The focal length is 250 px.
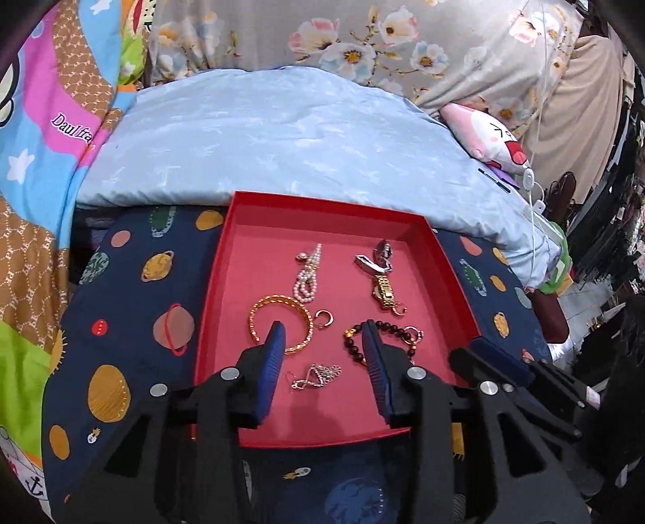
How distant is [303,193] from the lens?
0.30 meters

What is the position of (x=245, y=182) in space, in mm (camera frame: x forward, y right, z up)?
(291, -97, 101)

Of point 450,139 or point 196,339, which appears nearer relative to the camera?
point 196,339

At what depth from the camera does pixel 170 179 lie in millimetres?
262

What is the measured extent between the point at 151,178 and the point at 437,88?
110.9 centimetres

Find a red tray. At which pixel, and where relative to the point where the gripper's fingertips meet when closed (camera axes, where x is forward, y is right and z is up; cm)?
(210, 322), offset (4.0, -8.5, -1.1)

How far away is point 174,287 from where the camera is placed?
0.708ft

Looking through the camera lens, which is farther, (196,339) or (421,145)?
(421,145)

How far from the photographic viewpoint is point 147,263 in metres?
0.22

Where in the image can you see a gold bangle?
[310, 328]

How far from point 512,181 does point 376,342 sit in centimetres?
106.0

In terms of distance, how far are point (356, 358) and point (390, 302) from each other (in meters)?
0.07

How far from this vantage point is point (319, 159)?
37.0 cm

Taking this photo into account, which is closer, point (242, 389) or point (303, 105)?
point (242, 389)

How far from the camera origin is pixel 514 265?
1.447 ft

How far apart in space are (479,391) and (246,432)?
0.543ft

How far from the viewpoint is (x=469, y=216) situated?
38.6cm

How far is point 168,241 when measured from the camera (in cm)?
25.2

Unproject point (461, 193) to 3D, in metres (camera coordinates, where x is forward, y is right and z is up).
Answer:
(0.450, 0.292, 0.145)
